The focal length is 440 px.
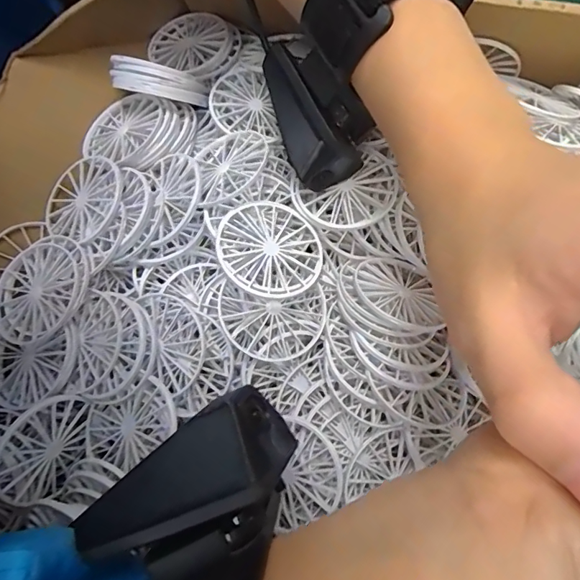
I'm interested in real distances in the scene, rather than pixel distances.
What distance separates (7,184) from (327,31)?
0.19 meters

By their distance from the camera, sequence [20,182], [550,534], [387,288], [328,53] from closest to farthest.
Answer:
[550,534], [328,53], [387,288], [20,182]

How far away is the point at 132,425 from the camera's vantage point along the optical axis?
20.4 centimetres

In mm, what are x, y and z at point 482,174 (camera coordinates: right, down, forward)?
(57, -34, 129)

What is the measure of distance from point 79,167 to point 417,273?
19.2 centimetres

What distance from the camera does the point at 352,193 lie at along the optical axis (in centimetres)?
22.0

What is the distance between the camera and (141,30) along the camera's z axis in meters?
0.27

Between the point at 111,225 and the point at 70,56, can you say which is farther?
the point at 70,56

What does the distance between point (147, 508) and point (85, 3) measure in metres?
0.25

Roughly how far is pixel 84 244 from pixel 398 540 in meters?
0.20

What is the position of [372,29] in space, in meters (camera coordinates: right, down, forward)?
(0.030, -0.095, 0.161)

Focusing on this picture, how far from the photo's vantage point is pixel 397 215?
0.23 meters

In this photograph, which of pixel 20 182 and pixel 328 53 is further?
pixel 20 182

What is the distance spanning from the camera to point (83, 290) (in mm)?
214

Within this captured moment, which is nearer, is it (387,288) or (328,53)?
(328,53)

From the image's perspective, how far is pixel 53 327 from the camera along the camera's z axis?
21.2 cm

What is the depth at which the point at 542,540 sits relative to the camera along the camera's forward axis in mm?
84

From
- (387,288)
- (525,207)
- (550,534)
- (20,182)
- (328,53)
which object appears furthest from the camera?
(20,182)

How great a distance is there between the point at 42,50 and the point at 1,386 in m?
0.18

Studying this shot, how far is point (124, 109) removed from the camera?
0.26 m

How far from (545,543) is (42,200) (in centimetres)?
27.8

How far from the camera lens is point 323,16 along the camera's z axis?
0.564 ft

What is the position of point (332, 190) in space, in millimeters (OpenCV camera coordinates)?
(22, -50, 223)
